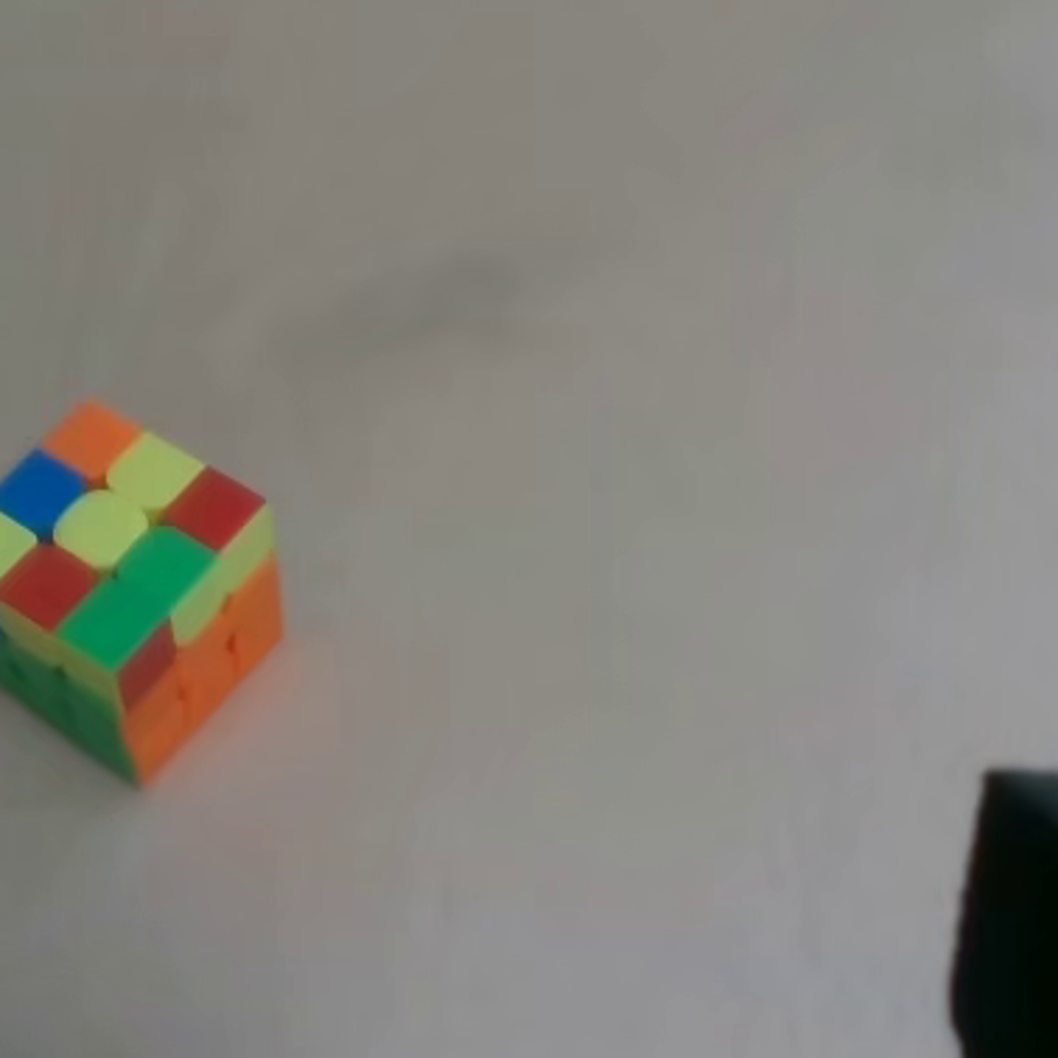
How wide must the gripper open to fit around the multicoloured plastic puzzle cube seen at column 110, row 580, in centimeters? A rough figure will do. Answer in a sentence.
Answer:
Side to side, the width of the multicoloured plastic puzzle cube seen at column 110, row 580 is about 7 cm.
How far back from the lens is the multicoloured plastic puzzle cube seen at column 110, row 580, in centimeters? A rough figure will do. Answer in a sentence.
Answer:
From the viewpoint of this photo, the multicoloured plastic puzzle cube seen at column 110, row 580 is 38 cm away.
